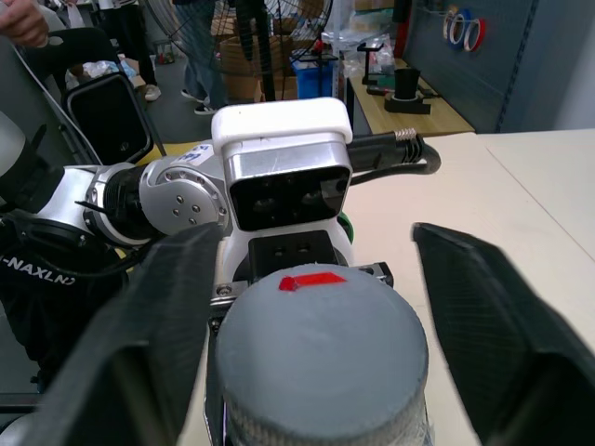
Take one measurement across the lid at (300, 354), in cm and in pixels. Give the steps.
True size ≈ 4.6 cm
Endpoints: (216, 354), (428, 354)
Apparent size = 428 - 216 = 212 px
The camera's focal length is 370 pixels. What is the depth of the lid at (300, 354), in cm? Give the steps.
Distance = focal length * true size / apparent size = 370 * 4.6 / 212 = 8.0 cm
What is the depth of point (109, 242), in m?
0.292
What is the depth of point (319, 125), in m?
0.127
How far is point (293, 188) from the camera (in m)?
0.127
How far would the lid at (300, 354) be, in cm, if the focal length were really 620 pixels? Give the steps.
Distance = focal length * true size / apparent size = 620 * 4.6 / 212 = 13.5 cm
